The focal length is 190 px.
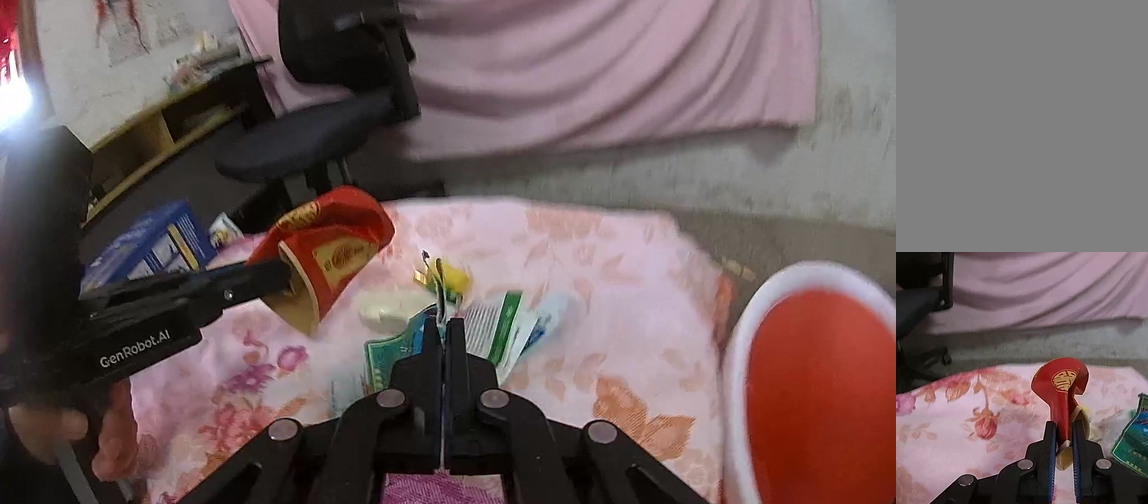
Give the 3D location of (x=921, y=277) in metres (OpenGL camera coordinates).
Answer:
(-0.452, 0.415, -0.658)

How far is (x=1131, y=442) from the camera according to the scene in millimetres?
149

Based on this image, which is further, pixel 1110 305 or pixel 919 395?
pixel 1110 305

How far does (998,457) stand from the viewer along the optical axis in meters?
0.169

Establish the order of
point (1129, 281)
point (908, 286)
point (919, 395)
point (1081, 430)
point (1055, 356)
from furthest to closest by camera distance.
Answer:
point (1055, 356) > point (1129, 281) > point (908, 286) > point (919, 395) > point (1081, 430)

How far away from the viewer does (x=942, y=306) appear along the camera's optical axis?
605 mm

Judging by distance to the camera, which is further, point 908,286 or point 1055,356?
point 1055,356

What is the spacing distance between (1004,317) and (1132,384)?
2.526 ft

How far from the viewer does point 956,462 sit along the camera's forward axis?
0.155 m

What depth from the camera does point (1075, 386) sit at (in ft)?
0.420

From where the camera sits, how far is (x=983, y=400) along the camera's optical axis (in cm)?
23.4

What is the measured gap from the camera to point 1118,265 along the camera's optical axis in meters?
0.808

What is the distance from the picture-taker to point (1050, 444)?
0.293ft

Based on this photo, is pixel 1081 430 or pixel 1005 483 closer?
pixel 1005 483

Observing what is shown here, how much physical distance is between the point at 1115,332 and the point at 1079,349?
0.926 feet

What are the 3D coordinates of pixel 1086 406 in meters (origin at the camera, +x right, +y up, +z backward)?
(0.087, -0.039, -0.251)

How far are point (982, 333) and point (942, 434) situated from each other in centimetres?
94.0

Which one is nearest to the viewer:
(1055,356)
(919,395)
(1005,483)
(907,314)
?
(1005,483)

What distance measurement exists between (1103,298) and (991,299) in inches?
23.54

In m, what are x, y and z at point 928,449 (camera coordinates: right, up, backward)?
(-0.092, -0.066, -0.161)

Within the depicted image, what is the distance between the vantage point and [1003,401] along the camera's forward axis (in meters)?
0.240

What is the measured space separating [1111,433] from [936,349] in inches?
40.51

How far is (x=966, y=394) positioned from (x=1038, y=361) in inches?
37.91
